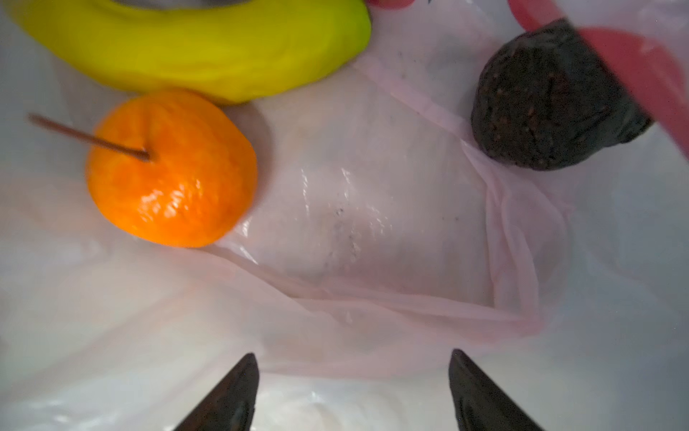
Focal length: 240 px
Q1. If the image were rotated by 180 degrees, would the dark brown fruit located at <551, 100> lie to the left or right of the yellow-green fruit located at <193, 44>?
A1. left

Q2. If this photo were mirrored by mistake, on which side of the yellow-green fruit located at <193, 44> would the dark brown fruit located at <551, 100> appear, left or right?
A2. left

